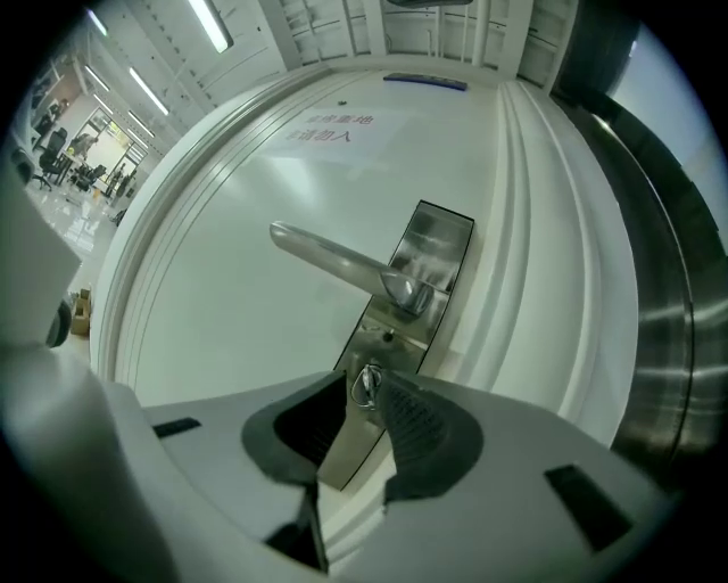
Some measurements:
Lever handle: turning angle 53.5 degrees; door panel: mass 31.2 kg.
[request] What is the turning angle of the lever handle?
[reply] 53.5 degrees
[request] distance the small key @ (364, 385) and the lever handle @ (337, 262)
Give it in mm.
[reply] Approximately 107 mm
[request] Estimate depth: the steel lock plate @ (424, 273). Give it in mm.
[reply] Approximately 164 mm
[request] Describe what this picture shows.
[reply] A gripper with dark fingertips is at the keyhole area of a white door with a metal lever handle, with an office space visible off to the left.
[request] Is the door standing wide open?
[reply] No, the door looks closed.
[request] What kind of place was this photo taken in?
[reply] An indoor office or workspace
